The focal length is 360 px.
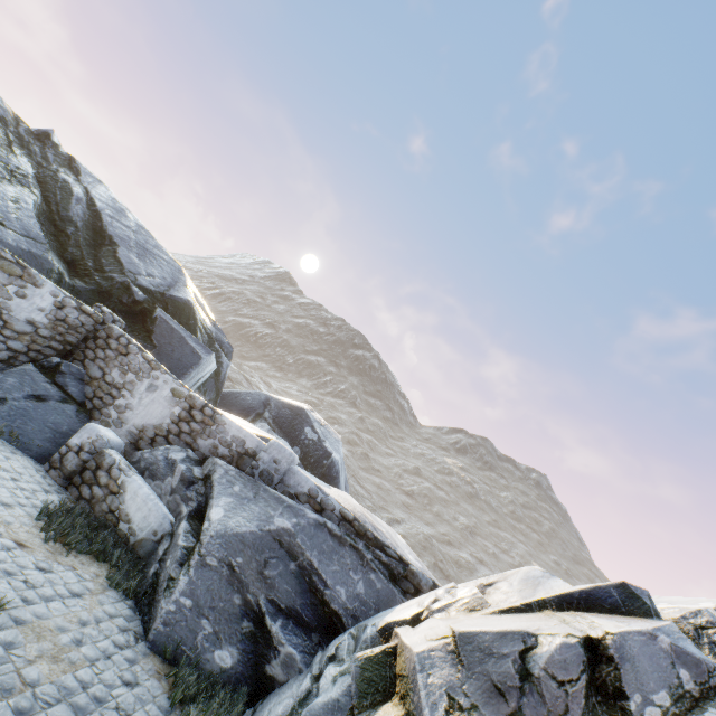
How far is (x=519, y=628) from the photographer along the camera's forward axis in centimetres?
397

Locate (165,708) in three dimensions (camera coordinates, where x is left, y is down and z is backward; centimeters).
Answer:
(233, 424, -432)

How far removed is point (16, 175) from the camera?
11391 mm

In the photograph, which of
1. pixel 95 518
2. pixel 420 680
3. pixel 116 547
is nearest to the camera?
pixel 420 680

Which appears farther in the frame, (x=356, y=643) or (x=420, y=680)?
(x=356, y=643)

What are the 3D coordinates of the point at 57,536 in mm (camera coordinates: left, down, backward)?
(4697, 2790, -5598)

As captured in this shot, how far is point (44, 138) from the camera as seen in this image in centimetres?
1444

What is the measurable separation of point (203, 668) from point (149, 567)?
6.39ft

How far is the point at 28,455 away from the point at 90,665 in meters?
5.16

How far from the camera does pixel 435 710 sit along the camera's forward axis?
349cm

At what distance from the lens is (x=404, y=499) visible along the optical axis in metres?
50.3

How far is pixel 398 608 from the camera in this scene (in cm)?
591

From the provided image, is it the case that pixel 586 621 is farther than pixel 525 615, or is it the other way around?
pixel 525 615

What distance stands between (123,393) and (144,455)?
1.96 meters

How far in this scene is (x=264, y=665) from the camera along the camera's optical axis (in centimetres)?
541

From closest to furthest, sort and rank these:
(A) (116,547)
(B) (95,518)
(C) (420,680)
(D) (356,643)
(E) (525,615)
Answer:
(C) (420,680) → (E) (525,615) → (D) (356,643) → (A) (116,547) → (B) (95,518)

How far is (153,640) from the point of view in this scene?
5.05 metres

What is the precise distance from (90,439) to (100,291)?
6.35 metres

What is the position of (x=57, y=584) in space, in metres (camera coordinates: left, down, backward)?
(4.11, 3.10, -4.89)

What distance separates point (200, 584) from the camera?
219 inches

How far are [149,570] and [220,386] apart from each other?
12327 mm

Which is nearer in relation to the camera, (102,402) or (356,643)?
(356,643)

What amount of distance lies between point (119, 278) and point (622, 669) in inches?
584
